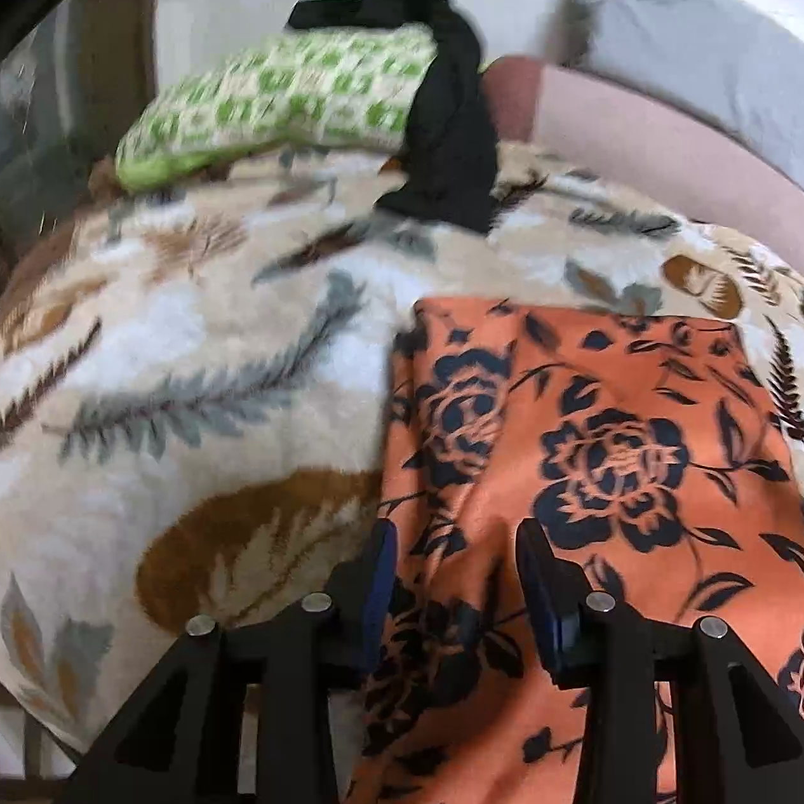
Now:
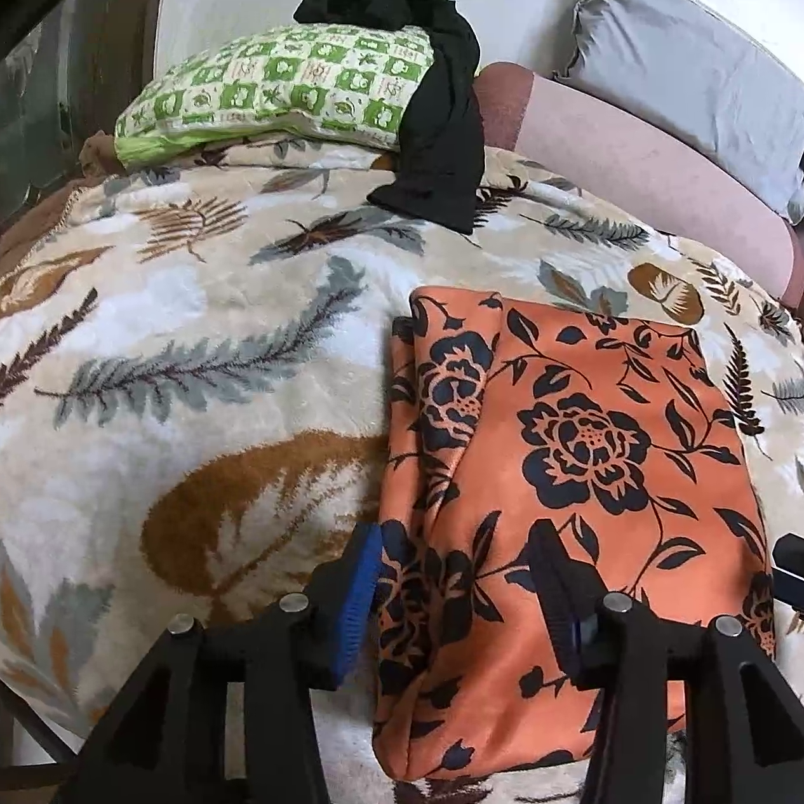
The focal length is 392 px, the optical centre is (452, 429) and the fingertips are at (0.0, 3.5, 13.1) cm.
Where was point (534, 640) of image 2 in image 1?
[544, 699]
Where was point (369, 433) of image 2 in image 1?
[371, 468]
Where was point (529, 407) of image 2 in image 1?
[554, 427]
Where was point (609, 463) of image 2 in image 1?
[640, 491]
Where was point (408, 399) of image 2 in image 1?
[406, 426]
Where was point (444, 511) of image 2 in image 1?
[447, 557]
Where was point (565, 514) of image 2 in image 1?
[584, 555]
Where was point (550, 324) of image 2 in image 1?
[572, 329]
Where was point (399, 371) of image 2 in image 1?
[399, 389]
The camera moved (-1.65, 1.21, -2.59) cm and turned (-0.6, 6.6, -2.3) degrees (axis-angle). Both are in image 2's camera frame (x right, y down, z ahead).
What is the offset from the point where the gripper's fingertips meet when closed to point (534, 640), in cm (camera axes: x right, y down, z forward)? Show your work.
In image 1: (544, 699)
Lens distortion: too large to triangulate
Depth: about 12.3 cm
Right of the camera: about 2.9 cm
Down from the camera: about 7.5 cm
From the fingertips = (right, down, depth) - fingertips = (2.9, 7.5, 12.3) - (0.0, 3.5, 13.1) = (2.9, 4.0, -0.8) cm
Between the fingers? no
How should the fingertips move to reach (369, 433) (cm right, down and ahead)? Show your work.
In image 1: (371, 468)
Lens distortion: small
With the camera's turn undone = (371, 468) rotated by (0.6, -6.6, 2.3) degrees = (321, 461)
Parallax in x = 321 - 369 = -48 px
Pixels from centre = 321 - 452 = -131 px
Depth = (focal length * move right - pixels from centre * move ahead) / parallax = (392 * (-1.65) - (-131) * (-2.59)) / (-48) = (-646.8 - 339.29) / (-48) = -986.09 / (-48) = 20.5 cm
Right of the camera = (x - centre x) * depth / focal length = (369 - 452) * 20.5 / 392 = -4.3 cm
Down from the camera = (y - centre y) * depth / focal length = (433 - 429) * 20.5 / 392 = 0.2 cm
From the fingertips = (right, down, depth) - fingertips = (-4.3, 0.2, 20.5) - (0.0, 3.5, 13.1) = (-4.3, -3.3, 7.4) cm
Between the fingers? no
